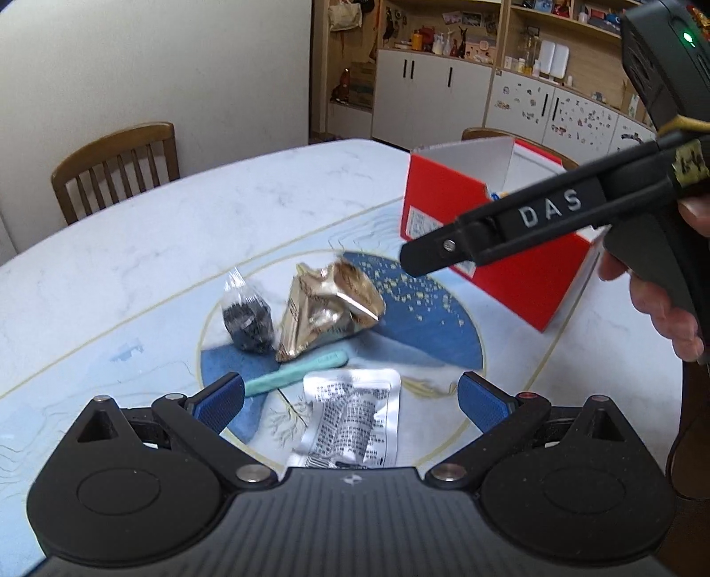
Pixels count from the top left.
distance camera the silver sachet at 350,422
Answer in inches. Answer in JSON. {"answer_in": 8.0}
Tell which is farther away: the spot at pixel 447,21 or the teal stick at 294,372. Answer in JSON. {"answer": "spot at pixel 447,21"}
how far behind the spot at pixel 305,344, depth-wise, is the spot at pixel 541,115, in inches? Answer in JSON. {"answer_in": 49.1}
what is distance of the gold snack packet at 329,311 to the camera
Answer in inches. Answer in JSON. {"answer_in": 10.1}
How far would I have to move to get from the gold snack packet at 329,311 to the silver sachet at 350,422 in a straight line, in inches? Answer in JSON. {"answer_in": 3.5}
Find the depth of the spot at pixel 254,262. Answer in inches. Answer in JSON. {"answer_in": 13.7}
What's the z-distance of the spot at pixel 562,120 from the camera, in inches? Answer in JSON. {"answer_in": 56.0}
